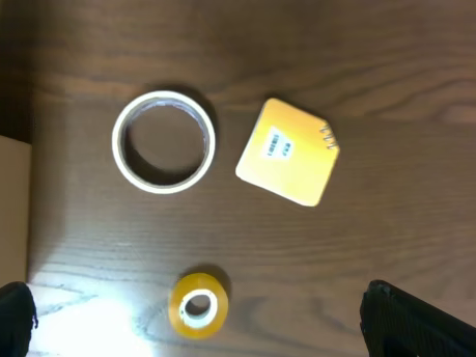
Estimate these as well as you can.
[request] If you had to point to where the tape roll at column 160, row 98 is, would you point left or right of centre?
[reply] left
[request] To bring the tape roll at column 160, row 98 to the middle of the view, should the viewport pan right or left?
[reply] left
